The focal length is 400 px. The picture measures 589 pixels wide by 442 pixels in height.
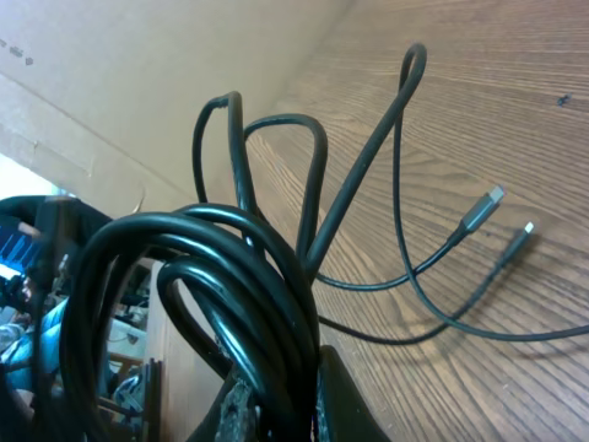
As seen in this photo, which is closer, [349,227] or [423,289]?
[423,289]

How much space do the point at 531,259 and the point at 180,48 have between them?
31.95 inches

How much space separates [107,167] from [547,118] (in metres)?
0.859

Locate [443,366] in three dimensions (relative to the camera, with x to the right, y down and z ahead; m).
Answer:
(0.104, 0.102, 0.276)

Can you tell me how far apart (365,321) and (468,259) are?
0.105 meters

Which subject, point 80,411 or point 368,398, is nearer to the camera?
point 80,411

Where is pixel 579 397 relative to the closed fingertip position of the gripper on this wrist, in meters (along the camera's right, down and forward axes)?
(0.150, 0.060, 0.112)

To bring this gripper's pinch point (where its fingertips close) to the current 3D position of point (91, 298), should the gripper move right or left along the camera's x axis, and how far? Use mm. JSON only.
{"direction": "left", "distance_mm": 61}

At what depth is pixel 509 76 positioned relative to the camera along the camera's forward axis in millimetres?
378

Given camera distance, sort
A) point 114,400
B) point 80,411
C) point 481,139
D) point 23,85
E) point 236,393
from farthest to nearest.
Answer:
1. point 23,85
2. point 114,400
3. point 481,139
4. point 80,411
5. point 236,393

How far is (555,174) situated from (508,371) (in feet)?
0.483

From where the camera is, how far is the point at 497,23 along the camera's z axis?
0.437 metres

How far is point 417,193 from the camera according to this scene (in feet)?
1.279

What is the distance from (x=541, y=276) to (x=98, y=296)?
0.851 feet

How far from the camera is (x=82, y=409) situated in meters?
0.118

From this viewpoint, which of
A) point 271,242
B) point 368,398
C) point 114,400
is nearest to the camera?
point 271,242

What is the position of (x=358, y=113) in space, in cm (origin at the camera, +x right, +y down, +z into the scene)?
(9.5, -15.7, 58.1)

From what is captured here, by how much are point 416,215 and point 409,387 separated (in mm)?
157

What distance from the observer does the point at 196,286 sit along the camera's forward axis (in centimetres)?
9.2

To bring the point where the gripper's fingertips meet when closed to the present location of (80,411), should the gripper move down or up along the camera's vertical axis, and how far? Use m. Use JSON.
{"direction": "down", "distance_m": 0.022}

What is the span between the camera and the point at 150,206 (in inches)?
38.03

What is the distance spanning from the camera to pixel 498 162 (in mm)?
333

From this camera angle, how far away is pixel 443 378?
27.1 cm

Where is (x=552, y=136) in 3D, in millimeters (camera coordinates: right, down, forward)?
(202, -66, 304)

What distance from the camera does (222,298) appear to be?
0.289 feet

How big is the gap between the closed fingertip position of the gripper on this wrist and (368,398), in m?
0.244

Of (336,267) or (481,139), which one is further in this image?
(336,267)
